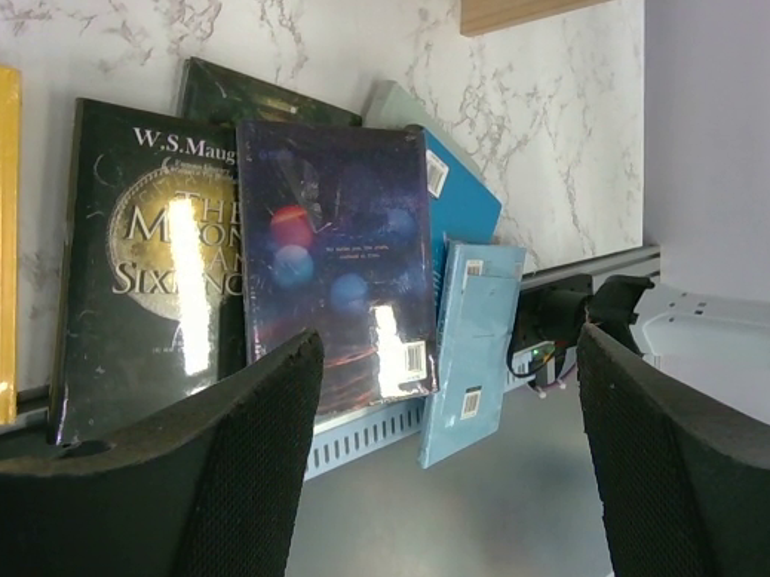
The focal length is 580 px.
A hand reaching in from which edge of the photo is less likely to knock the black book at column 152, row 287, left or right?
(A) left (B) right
(B) right

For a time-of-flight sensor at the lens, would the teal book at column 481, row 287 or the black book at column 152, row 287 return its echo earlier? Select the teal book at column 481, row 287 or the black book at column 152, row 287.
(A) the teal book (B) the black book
(B) the black book

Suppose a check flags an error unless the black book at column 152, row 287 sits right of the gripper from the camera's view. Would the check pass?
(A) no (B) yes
(A) no

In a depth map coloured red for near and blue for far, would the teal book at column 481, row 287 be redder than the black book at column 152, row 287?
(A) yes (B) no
(B) no

